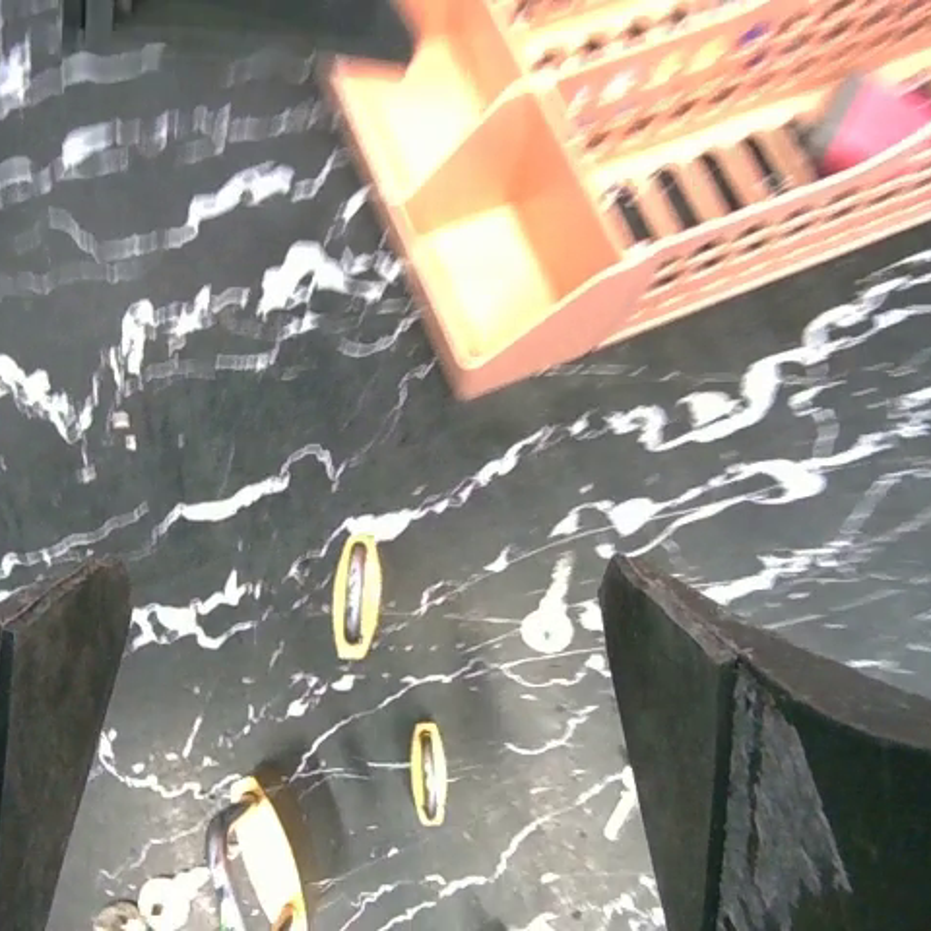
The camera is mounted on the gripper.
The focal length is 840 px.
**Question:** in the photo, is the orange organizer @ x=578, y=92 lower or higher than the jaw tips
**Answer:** Higher

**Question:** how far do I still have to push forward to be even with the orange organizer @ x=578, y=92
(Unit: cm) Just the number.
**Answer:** 25.0

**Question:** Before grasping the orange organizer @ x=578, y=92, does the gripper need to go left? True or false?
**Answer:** False

